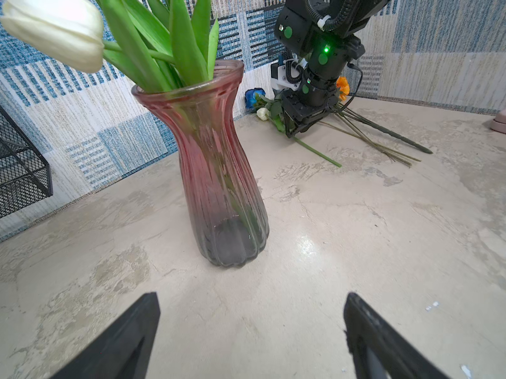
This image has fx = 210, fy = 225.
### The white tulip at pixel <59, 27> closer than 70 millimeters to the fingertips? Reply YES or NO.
NO

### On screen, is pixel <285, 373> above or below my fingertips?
below

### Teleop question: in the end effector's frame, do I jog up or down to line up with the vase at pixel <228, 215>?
down

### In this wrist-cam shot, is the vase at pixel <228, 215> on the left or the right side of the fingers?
left

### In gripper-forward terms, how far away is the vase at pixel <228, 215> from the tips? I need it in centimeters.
13.7

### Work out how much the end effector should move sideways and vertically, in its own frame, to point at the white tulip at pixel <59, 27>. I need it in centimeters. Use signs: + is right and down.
-8.6, -10.4

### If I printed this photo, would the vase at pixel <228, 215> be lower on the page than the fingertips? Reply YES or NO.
NO

